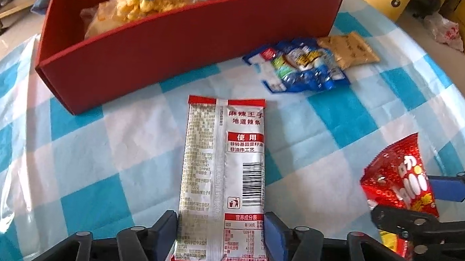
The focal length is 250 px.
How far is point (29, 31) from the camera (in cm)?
69.3
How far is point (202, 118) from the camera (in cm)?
18.8
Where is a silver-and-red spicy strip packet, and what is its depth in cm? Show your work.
Pixel: (222, 181)
Edge pixels: (181, 183), (264, 185)
Apparent size = √((264 - 181)² + (185 - 183)²) = 83 px
True size ≈ 5.4 cm
Distance = focal length · true size / apparent size = 250 · 5.4 / 83 = 16.3 cm
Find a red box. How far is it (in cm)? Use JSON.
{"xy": [168, 44], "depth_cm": 18.4}
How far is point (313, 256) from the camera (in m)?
0.08
